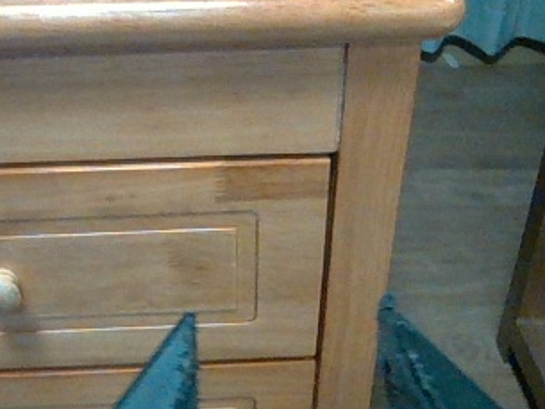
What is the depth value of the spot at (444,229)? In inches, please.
about 41.4 inches
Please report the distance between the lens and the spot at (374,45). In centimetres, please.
about 34.5 centimetres
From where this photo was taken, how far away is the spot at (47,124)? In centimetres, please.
about 34.9 centimetres
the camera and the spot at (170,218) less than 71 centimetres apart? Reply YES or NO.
YES
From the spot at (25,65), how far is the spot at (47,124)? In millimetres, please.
about 33 millimetres
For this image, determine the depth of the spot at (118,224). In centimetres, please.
about 38.8 centimetres
